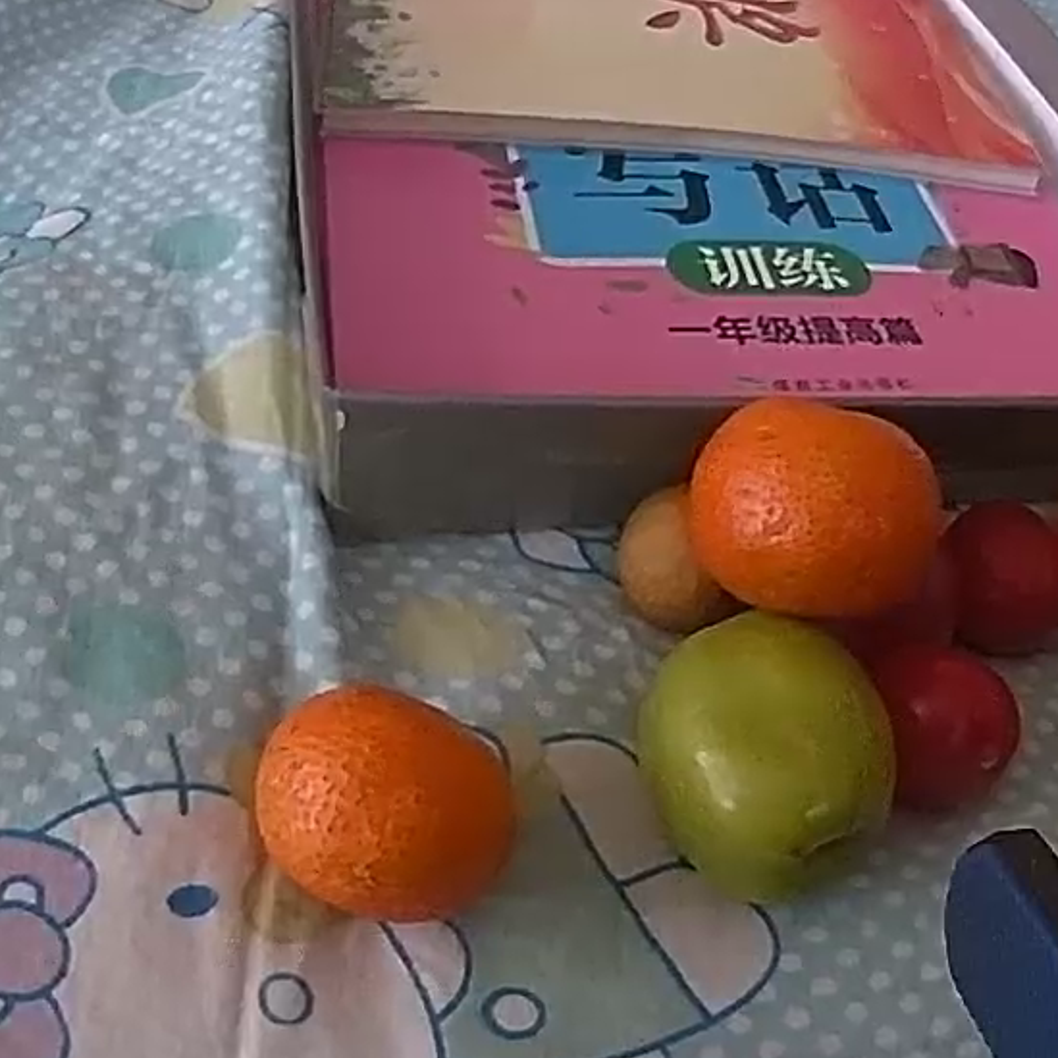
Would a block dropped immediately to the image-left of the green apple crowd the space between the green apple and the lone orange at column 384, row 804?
yes

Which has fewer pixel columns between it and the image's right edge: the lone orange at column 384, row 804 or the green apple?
the green apple

